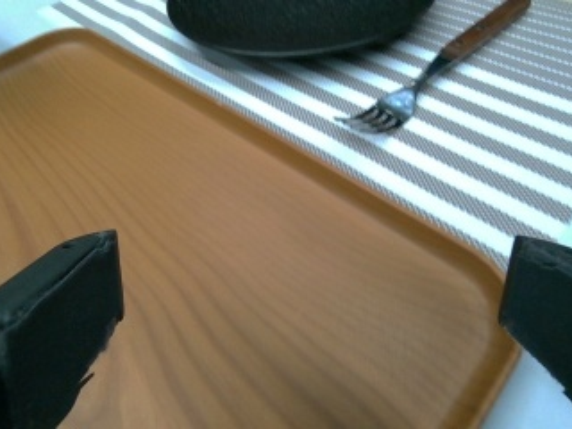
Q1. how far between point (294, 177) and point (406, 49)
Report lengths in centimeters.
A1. ~14.6cm

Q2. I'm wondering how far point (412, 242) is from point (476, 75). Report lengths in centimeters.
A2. ~14.4cm

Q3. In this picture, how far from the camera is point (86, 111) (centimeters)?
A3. ~25.4cm

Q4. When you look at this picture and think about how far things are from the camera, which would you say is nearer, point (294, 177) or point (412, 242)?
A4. Point (412, 242)

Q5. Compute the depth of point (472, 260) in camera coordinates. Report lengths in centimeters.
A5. ~16.4cm

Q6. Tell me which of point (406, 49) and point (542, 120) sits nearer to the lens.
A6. Point (542, 120)

